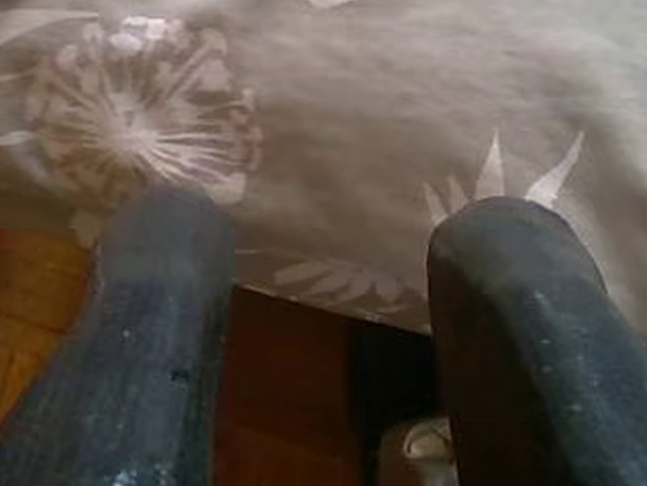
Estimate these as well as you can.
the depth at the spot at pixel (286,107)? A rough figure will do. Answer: Estimated at 10 in.
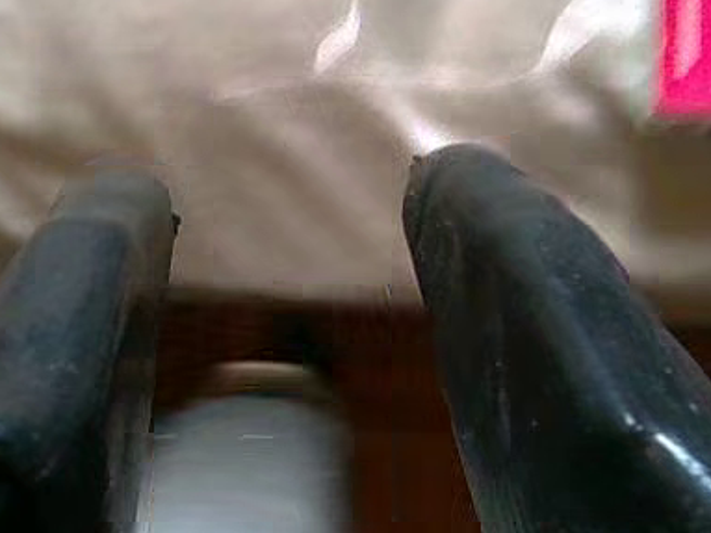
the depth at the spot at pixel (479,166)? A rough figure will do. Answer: Estimated at 3 in.
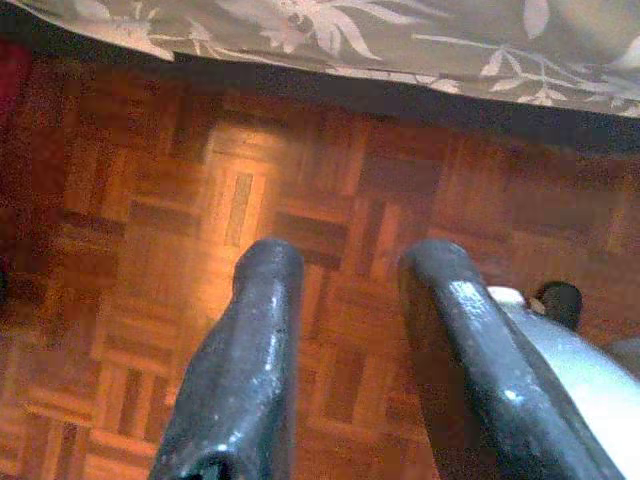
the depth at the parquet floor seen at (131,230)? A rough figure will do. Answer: Estimated at 28 in.
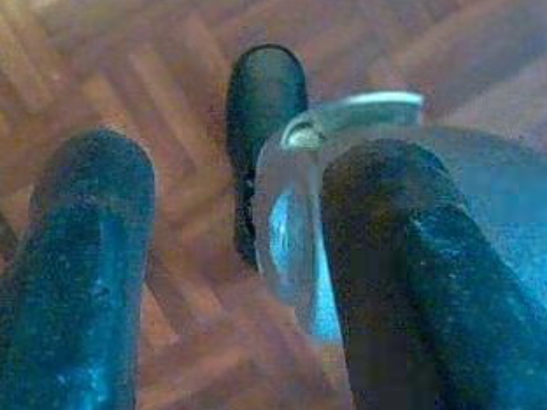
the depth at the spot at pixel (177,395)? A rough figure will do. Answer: Estimated at 27 in.
